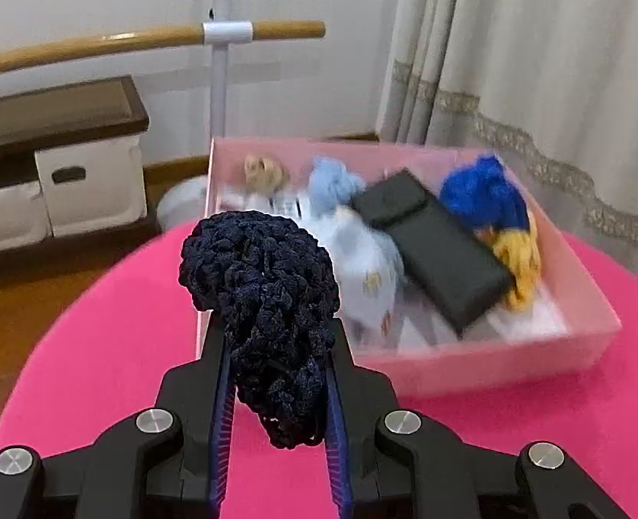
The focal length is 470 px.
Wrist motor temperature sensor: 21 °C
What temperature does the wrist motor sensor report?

The wrist motor sensor reports a temperature of 21 °C.

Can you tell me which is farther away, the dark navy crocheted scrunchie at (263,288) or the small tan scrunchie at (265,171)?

The small tan scrunchie

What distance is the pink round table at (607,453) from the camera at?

Around 0.280 m

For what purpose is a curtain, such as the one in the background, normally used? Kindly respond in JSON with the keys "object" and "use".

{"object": "curtain", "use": "covering a window to block light and provide privacy"}

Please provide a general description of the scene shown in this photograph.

A black gripper holds a dark navy knitted item above a bright pink surface with a curved edge. Behind it, an open pink box contains a black pouch and several soft items in assorted colours. A pale curtain, a wooden bar on a white post and a storage unit are visible in the background.

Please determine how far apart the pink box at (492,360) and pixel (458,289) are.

Around 0.052 m

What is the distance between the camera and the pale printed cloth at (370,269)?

Around 0.289 m

